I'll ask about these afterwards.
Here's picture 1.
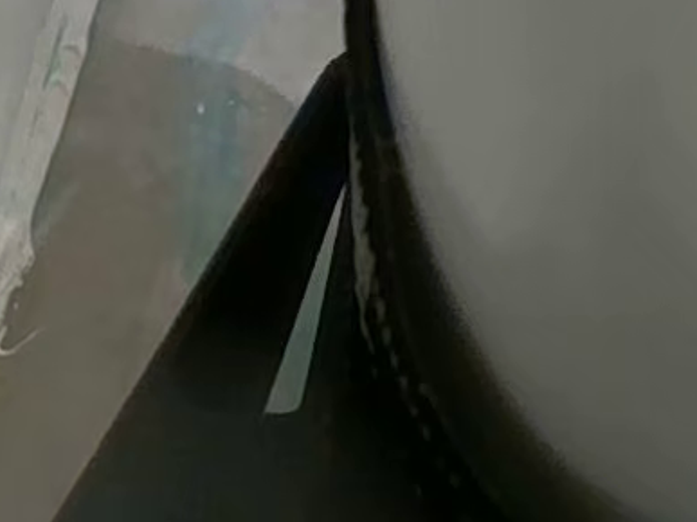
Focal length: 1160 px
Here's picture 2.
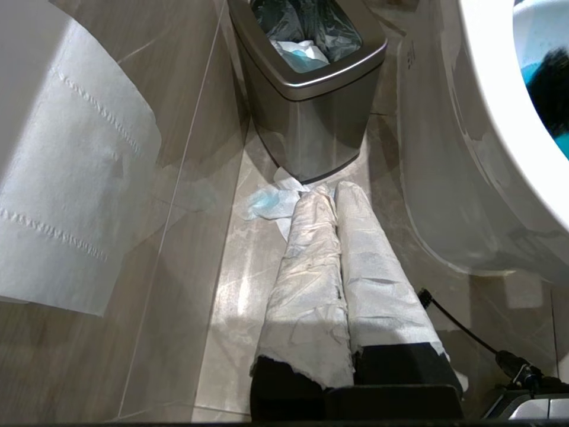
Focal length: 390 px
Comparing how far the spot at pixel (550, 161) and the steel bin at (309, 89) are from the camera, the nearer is the spot at pixel (550, 161).
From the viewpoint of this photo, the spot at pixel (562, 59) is twenty-one inches away.
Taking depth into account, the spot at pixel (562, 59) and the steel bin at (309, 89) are fourteen inches apart.
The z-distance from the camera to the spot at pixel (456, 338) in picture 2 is twenty-eight inches.
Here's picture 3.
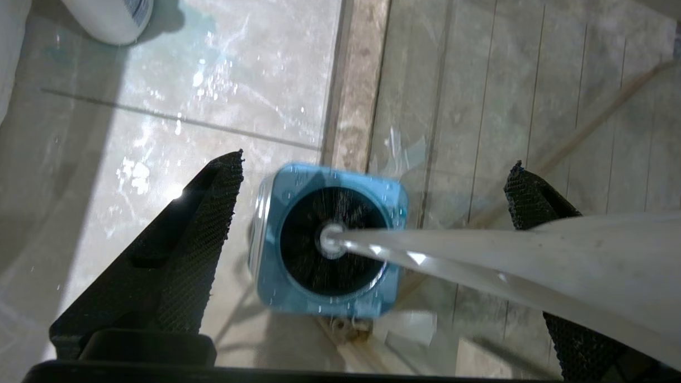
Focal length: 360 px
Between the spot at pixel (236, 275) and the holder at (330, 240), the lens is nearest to the holder at (330, 240).
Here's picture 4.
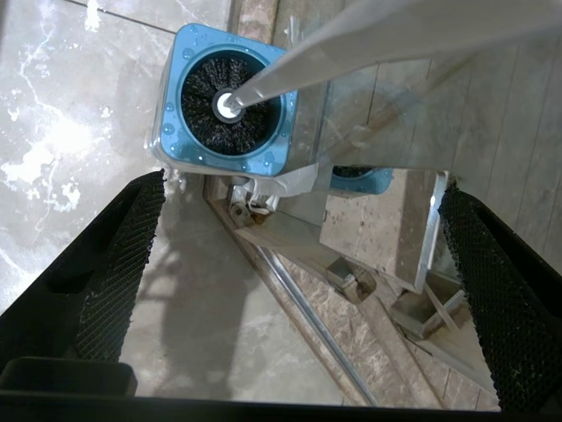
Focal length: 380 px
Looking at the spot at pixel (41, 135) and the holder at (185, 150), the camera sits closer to the holder at (185, 150).
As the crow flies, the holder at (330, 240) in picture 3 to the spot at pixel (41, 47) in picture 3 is thirteen inches.
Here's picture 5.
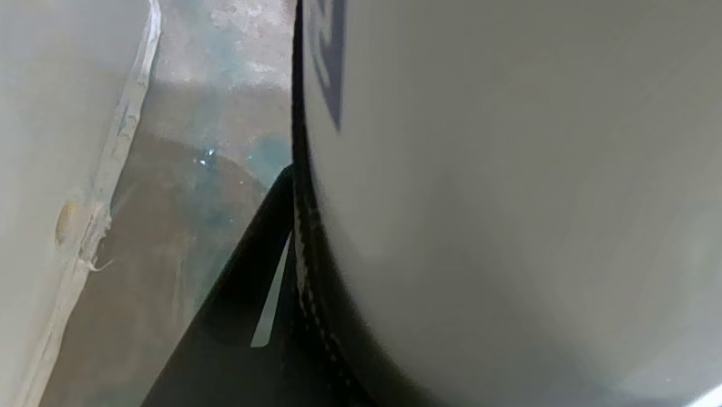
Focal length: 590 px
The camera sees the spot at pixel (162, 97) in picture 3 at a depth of fifteen inches.
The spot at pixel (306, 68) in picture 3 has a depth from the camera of seventeen inches.
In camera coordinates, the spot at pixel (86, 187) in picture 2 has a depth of six inches.
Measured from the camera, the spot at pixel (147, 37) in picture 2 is sixteen inches away.
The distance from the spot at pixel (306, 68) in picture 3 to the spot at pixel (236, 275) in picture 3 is ten inches.
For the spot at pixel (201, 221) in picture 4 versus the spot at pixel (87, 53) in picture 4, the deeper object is the spot at pixel (201, 221) in picture 4.
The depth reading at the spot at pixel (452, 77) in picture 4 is twenty-one inches.
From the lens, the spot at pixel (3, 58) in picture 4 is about fourteen inches away.
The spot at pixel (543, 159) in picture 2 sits thirteen inches from the camera.
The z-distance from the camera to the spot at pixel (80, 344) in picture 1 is ten inches.
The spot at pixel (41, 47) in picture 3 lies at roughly thirteen inches from the camera.
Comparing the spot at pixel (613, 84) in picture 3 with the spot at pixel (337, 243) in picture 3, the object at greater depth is the spot at pixel (613, 84) in picture 3.
